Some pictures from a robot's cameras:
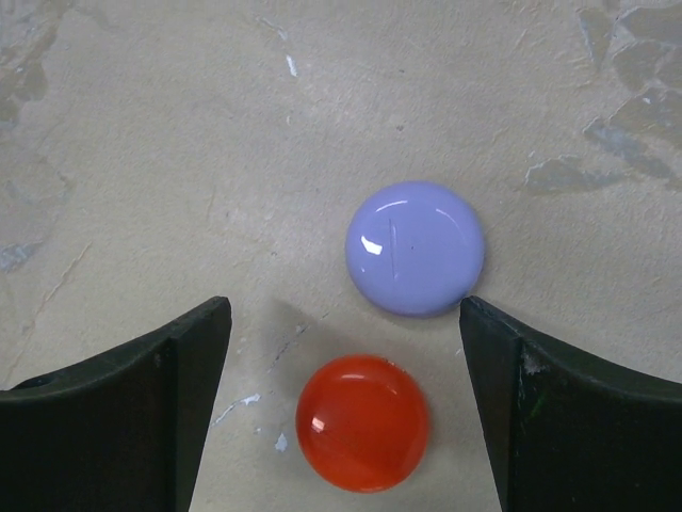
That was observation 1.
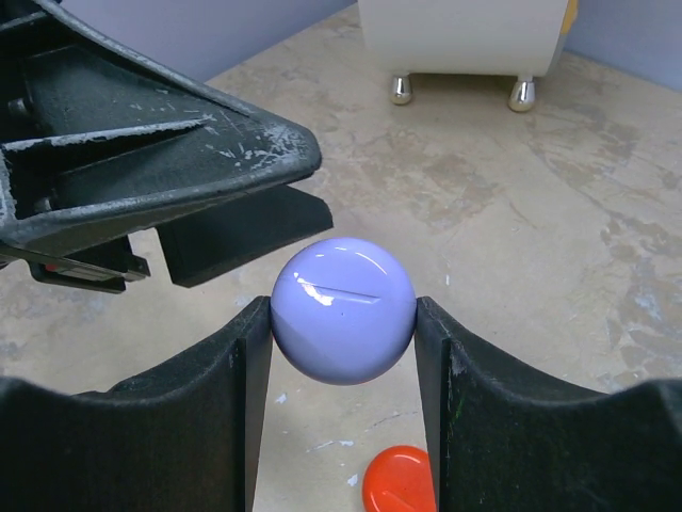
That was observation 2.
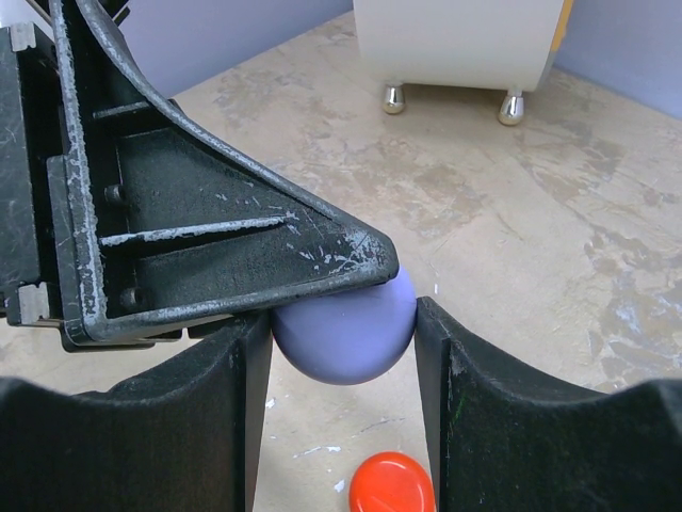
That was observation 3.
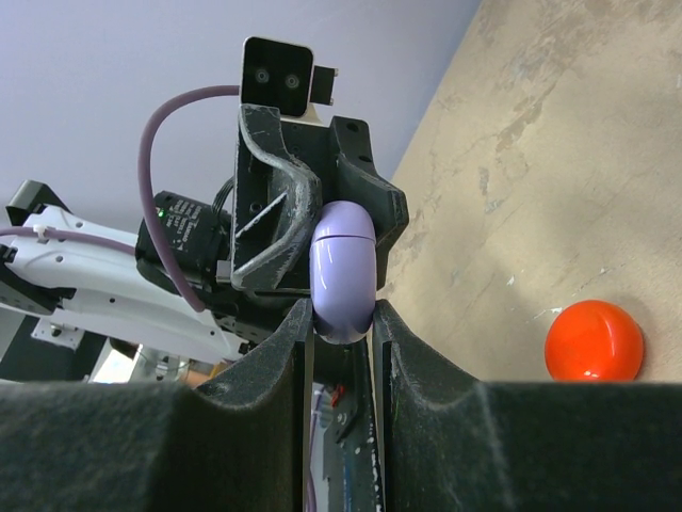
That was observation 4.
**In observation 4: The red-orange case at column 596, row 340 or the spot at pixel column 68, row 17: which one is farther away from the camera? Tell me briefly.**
The spot at pixel column 68, row 17, by depth.

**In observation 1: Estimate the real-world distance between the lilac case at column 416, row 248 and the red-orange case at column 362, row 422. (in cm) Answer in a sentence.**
I'd say 6 cm.

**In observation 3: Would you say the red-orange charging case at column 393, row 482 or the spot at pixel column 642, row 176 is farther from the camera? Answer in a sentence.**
The spot at pixel column 642, row 176 is further away.

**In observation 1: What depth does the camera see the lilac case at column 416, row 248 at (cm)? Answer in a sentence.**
That's 15 cm.

